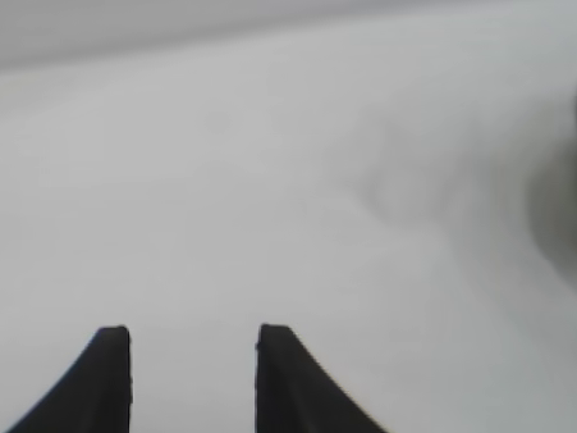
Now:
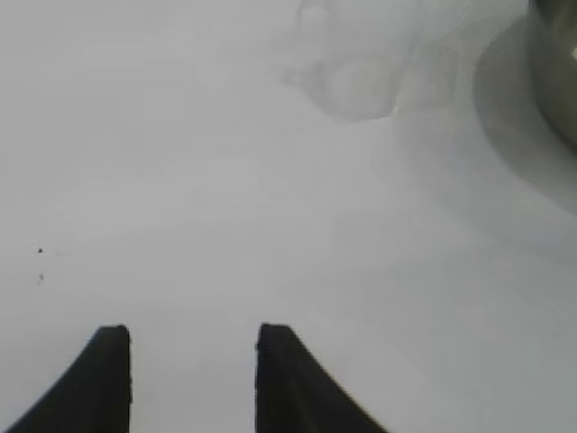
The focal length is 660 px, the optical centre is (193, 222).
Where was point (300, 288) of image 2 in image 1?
[344, 348]
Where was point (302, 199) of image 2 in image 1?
[346, 260]
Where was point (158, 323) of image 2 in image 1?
[206, 379]
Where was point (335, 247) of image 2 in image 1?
[379, 308]
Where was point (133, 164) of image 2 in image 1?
[183, 224]
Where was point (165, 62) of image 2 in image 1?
[214, 127]
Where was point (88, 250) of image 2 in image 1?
[140, 306]
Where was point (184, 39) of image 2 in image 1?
[232, 106]
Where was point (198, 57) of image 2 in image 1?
[245, 123]
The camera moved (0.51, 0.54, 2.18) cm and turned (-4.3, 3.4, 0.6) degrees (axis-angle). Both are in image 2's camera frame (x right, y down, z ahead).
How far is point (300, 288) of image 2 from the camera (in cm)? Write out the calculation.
In image 1: (344, 348)
Lens distortion: small
With the camera's turn undone = (344, 348) rotated by (4.3, -3.4, -0.6) degrees = (303, 295)
Parallax in y = 295 - 288 = 7 px, too small to triangulate
Depth ≈ 38.1 cm
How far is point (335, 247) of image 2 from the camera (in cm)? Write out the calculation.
In image 1: (379, 308)
Lens distortion: small
With the camera's turn undone = (379, 308) rotated by (4.3, -3.4, -0.6) degrees = (337, 255)
Parallax in y = 255 - 247 = 8 px, too small to triangulate
Depth ≈ 39.5 cm
